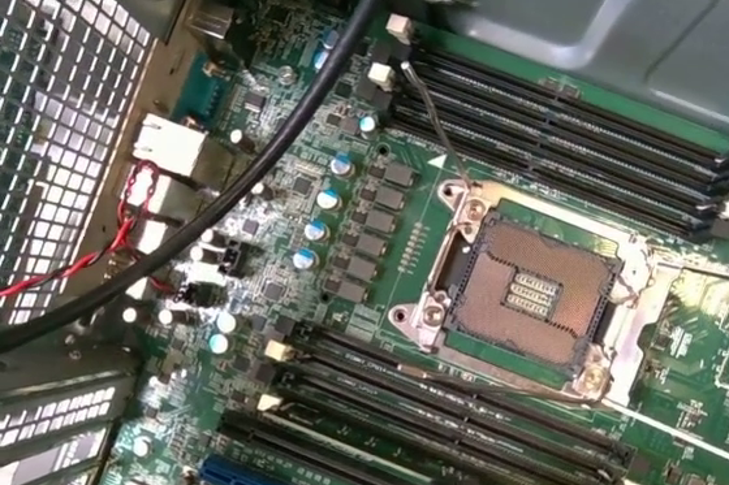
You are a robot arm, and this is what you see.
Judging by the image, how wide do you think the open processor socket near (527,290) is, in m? 0.085 meters.
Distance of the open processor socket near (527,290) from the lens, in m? 0.211 meters.
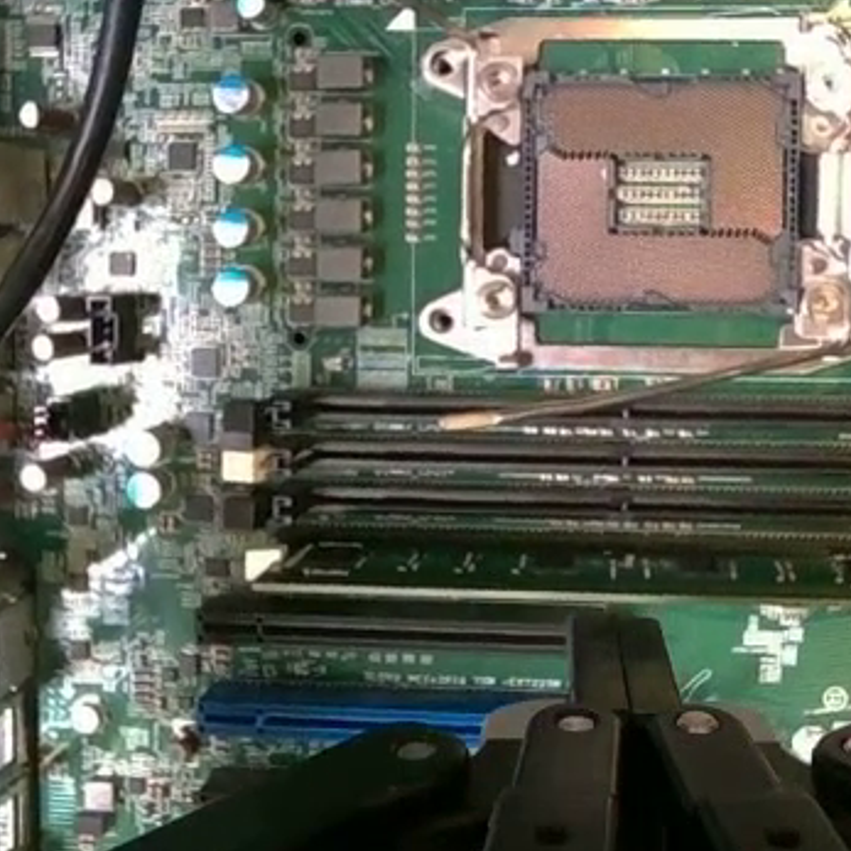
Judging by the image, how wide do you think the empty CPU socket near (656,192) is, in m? 0.058 meters.
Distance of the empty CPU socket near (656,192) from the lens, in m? 0.208 meters.
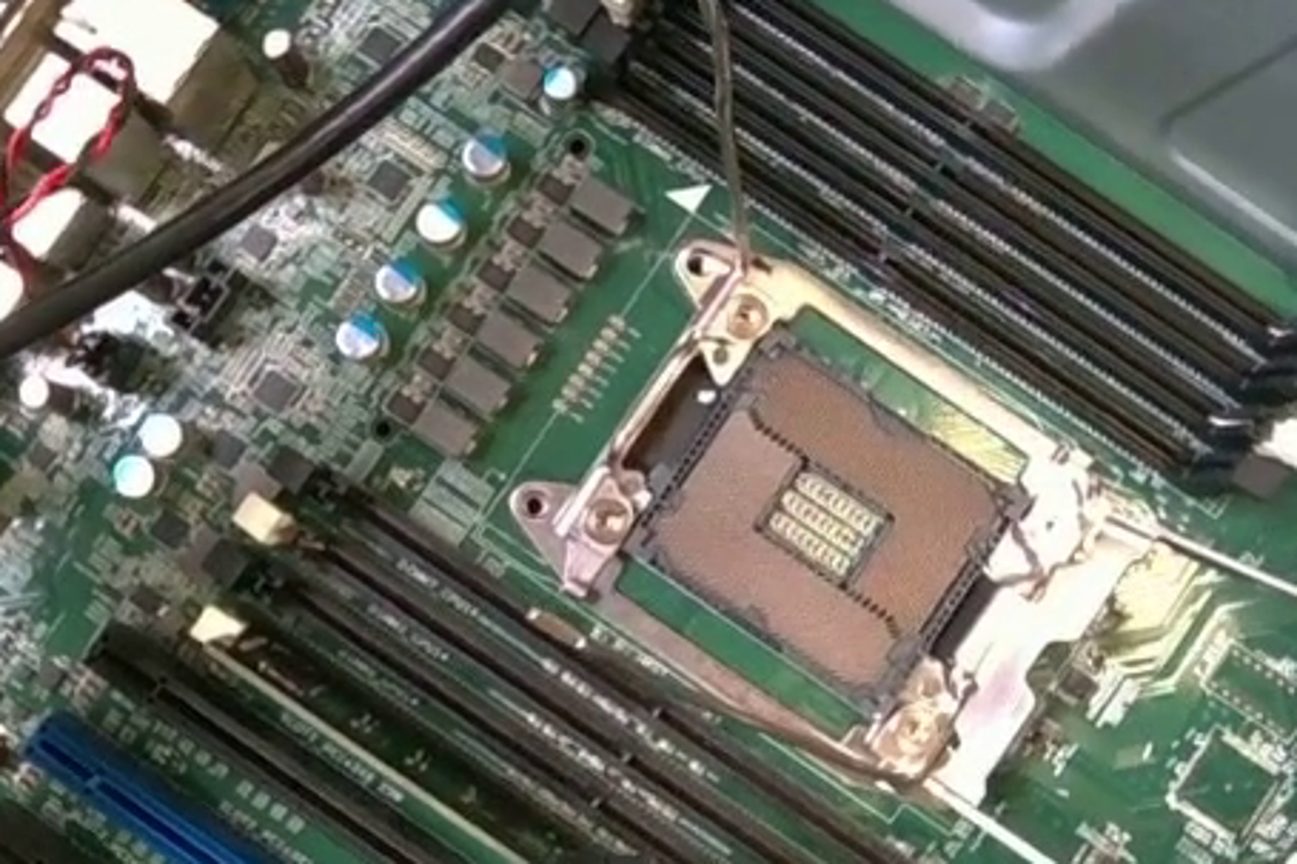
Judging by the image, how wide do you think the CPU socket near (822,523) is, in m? 0.086 meters.
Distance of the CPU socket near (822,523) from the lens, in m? 0.214 meters.
